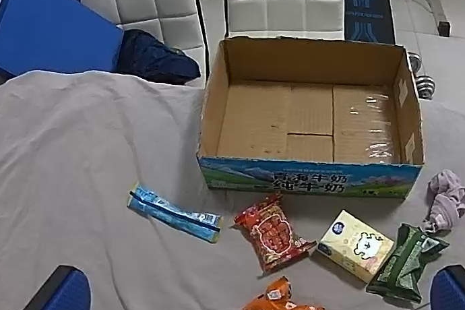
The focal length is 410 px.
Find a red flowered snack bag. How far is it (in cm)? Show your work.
Location: (265, 224)
Opposite edges: (256, 203), (291, 260)
Span in the image = sqrt((291 - 256)^2 + (260 - 203)^2) = 67 px
Physical span: about 10.4 cm
Distance = focal length * physical span / span in the image = 410 * 10.4 / 67 = 63.6 cm
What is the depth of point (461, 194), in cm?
63.0
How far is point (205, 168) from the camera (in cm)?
61.3
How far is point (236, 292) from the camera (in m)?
0.569
